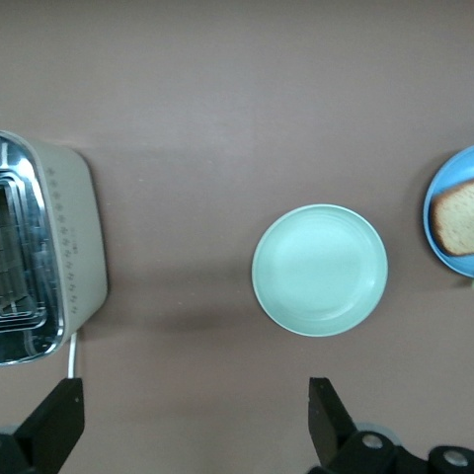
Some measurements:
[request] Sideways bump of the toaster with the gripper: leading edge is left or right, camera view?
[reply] left
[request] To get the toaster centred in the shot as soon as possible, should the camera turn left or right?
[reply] left
